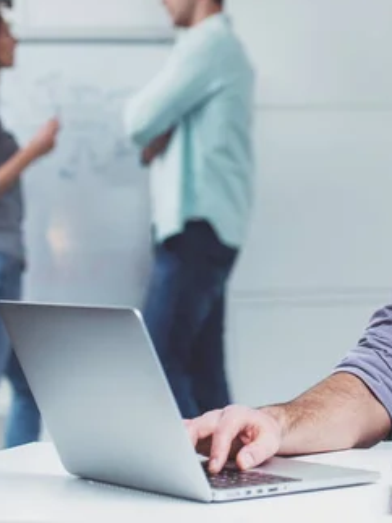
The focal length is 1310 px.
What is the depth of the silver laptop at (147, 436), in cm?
120.5
